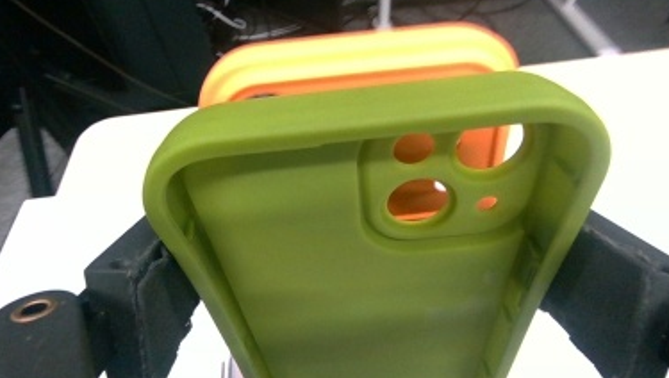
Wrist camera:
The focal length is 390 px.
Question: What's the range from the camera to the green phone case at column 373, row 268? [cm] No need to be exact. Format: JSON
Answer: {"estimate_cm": 8}

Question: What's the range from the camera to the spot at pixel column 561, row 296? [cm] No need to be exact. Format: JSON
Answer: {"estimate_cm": 8}

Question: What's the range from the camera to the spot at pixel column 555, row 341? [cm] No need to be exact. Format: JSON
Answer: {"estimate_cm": 19}

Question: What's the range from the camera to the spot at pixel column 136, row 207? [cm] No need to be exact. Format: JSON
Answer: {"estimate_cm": 25}

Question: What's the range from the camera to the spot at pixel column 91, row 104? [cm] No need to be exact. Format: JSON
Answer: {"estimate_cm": 106}

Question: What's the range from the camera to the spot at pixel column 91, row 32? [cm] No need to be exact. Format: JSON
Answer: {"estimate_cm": 102}

